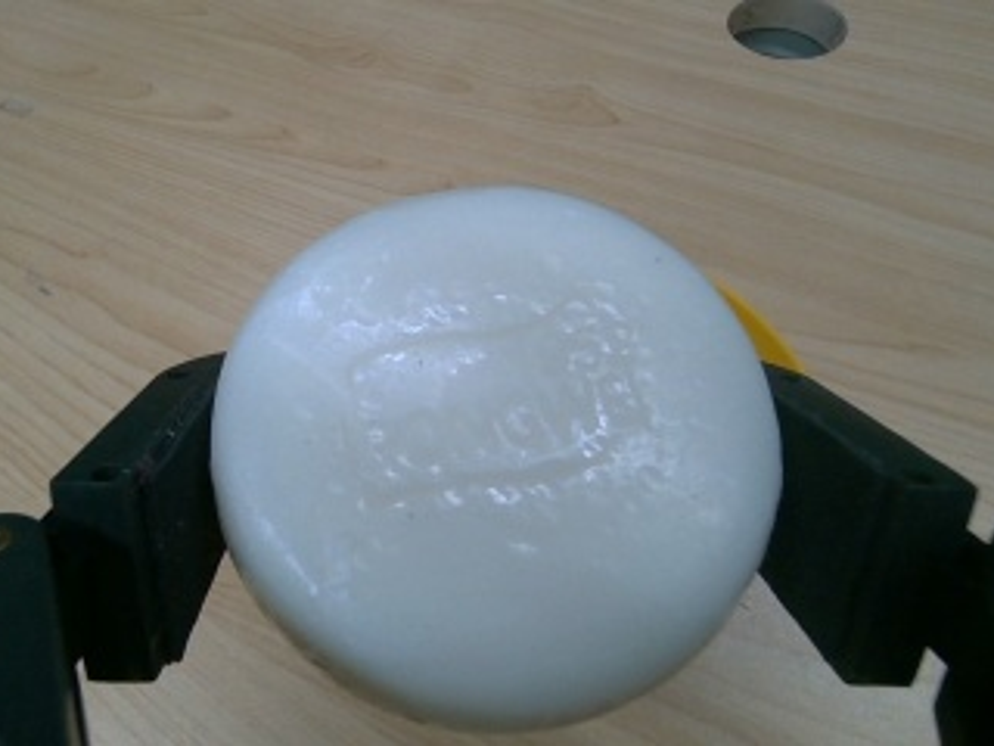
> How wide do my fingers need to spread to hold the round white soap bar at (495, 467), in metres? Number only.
0.061
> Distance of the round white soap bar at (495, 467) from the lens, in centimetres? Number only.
7.1
